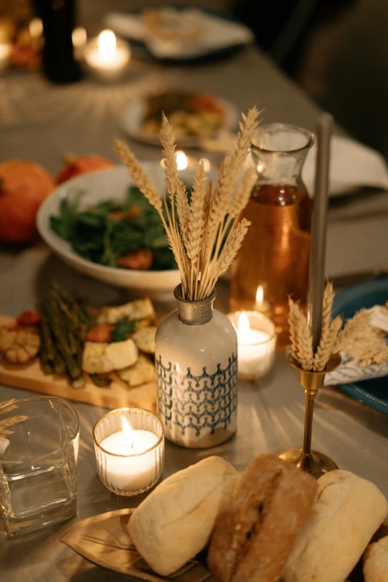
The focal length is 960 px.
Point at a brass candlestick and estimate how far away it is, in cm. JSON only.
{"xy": [311, 392], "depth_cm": 87.1}
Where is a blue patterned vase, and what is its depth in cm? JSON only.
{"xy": [197, 374], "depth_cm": 91.7}
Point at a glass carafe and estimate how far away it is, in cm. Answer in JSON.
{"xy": [275, 228], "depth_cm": 103.2}
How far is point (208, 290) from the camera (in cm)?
89.5
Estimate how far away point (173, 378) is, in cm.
92.6
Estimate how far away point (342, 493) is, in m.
0.839
